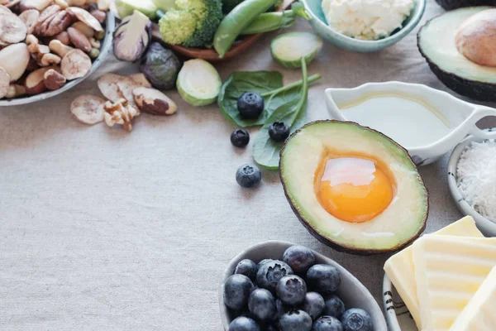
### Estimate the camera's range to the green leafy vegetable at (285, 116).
49.5 cm

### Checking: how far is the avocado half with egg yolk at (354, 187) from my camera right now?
40.6 cm

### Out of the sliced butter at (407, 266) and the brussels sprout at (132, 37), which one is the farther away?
the brussels sprout

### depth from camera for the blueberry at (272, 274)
37.3 cm

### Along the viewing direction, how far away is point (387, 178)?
41.2 cm

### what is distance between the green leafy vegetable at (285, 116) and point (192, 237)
10.8 cm

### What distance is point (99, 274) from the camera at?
42.8 cm

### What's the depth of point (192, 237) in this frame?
44.2 cm

